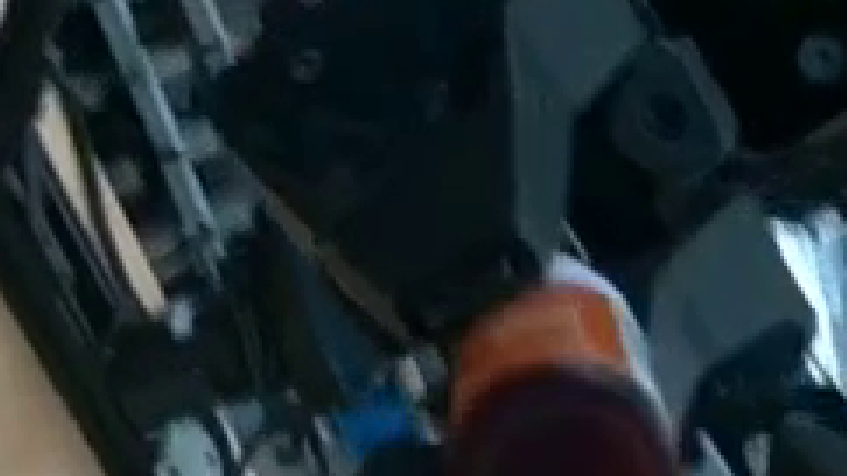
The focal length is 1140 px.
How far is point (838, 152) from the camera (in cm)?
20.3
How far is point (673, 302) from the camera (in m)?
0.159
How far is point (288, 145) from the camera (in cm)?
15.4
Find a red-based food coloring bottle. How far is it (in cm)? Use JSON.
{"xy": [558, 439], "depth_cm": 9.2}
